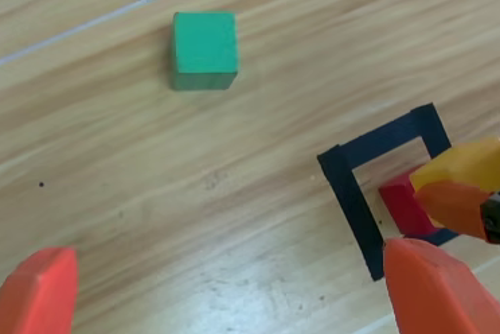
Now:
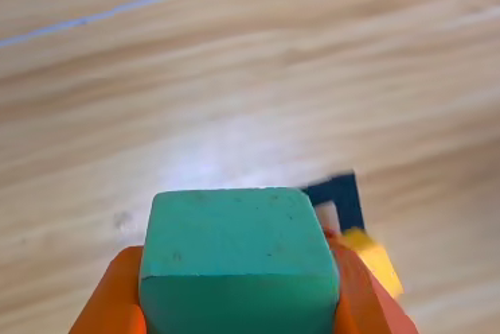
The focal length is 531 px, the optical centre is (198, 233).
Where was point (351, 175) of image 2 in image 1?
[431, 108]
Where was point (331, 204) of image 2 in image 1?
[418, 139]
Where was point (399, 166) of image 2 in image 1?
[476, 91]
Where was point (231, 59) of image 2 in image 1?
[295, 13]
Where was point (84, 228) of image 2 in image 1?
[179, 193]
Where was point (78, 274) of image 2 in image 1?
[179, 242]
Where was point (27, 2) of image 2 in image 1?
out of view
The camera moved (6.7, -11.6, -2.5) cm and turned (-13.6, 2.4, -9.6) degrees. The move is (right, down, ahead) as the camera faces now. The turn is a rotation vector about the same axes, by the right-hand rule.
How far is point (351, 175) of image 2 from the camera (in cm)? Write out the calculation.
Same point in image 1: (431, 108)
Lens distortion: small
Without the rotation = (431, 108) rotated by (13.6, -2.4, 9.6) degrees = (452, 12)
Disparity in y = 12 - 175 = -163 px
Pixels from centre = 12 - 233 = -221 px
Depth = (focal length * move down - pixels from centre * move ahead) / disparity = (531 * (-11.6) - (-221) * (-2.5)) / (-163) = (-6159.6 - 552.5) / (-163) = -6712.1 / (-163) = 41.2 cm
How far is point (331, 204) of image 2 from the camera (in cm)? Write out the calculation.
Same point in image 1: (418, 139)
Lens distortion: small
Without the rotation = (418, 139) rotated by (13.6, -2.4, 9.6) degrees = (430, 44)
Disparity in y = 44 - 204 = -160 px
Pixels from centre = 44 - 233 = -189 px
Depth = (focal length * move down - pixels from centre * move ahead) / disparity = (531 * (-11.6) - (-189) * (-2.5)) / (-160) = (-6159.6 - 472.5) / (-160) = -6632.1 / (-160) = 41.5 cm
